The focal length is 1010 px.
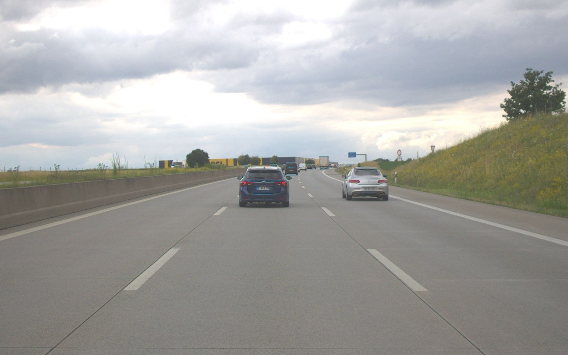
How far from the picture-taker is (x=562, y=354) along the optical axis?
26.9ft

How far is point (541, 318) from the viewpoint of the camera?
10191mm

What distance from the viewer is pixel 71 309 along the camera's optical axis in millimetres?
10576

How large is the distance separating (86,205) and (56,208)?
4.06m

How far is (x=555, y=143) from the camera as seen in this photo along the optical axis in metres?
59.6

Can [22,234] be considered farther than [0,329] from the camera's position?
Yes

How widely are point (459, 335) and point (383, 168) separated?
33.2 meters

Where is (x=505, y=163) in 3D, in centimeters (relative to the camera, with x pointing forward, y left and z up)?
(6519, -1435, 68)

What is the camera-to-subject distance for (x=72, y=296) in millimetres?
11633

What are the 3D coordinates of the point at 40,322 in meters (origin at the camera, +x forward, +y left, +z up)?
(9.73, 2.32, -1.42)

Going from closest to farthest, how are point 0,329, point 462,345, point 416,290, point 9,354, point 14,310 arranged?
point 9,354, point 462,345, point 0,329, point 14,310, point 416,290

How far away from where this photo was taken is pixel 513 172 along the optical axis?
58665 mm

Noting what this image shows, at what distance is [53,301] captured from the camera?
11205 mm

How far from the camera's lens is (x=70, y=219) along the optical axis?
87.8 ft

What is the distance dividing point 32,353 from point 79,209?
22.9 metres

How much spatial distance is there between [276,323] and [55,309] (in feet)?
8.03

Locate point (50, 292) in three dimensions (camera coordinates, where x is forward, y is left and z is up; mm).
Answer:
(11992, 2742, -1391)

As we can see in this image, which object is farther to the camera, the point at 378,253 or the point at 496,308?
the point at 378,253

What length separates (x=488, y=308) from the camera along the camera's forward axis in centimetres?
1086

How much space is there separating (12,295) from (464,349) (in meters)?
5.59

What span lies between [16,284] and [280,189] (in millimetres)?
20873

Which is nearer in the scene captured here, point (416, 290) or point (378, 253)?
point (416, 290)

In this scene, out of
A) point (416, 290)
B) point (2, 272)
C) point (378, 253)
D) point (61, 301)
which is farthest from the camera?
point (378, 253)
